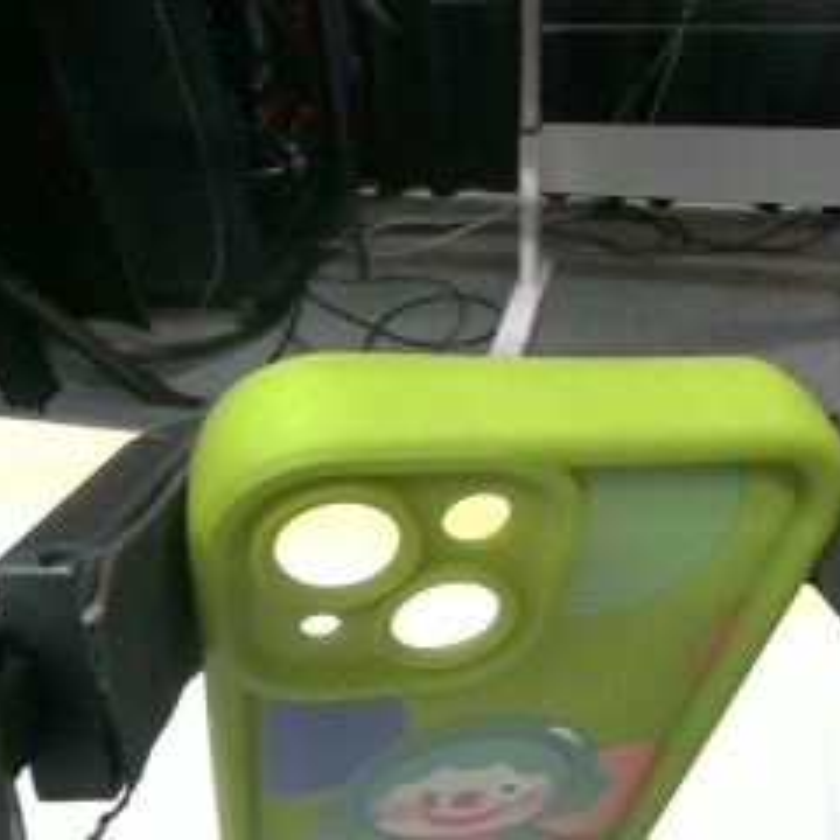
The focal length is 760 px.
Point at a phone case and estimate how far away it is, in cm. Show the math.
Position in the image: (509, 537)
Opposite edges: (197, 596), (792, 596)
Apparent size = 792 − 197 = 595 px
Actual size ≈ 6.8 cm
Distance from the camera = focal length × actual size / apparent size = 760 × 6.8 / 595 = 8.7 cm
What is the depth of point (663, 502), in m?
0.081
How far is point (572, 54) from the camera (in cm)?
167.4
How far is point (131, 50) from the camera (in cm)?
128.6
